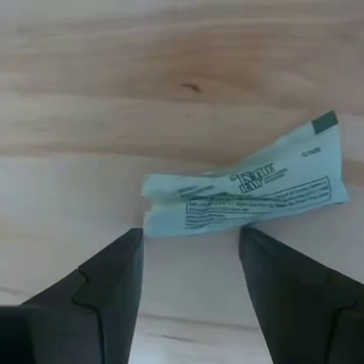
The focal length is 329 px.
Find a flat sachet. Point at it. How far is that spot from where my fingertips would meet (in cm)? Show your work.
Where the fingertips would meet: at (193, 240), depth ≈ 10.9 cm
Flat sachet: at (248, 192), depth ≈ 9.3 cm
Forward = object depth − fingertip depth = 9.3 − 10.9 = -1.6 cm
Right of the fingertips ≈ 1.4 cm
Down from the fingertips ≈ -1.6 cm
Total distance = √(forward² + right² + down²) = √((-1.6)² + 1.4² + (-1.6)²) = 2.7 cm
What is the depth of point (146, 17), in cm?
8.3
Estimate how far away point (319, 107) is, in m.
0.086
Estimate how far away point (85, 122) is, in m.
0.093
